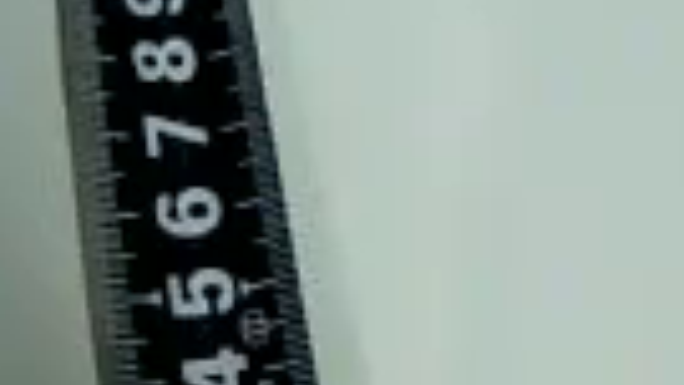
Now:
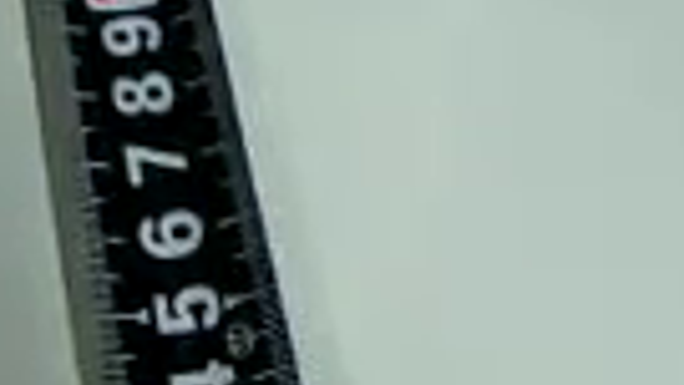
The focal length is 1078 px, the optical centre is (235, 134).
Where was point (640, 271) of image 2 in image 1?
out of view
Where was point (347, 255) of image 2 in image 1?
out of view
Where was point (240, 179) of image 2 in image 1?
out of view
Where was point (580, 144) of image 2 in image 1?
out of view
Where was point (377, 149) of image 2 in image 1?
out of view
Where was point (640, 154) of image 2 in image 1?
out of view
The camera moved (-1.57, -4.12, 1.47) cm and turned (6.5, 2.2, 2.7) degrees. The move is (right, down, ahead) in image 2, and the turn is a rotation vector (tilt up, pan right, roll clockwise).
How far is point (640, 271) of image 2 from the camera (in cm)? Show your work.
Same point in image 1: out of view, so can't triangulate
Depth: about 14.5 cm
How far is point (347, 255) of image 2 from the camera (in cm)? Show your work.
Same point in image 1: out of view, so can't triangulate
Depth: about 14.7 cm
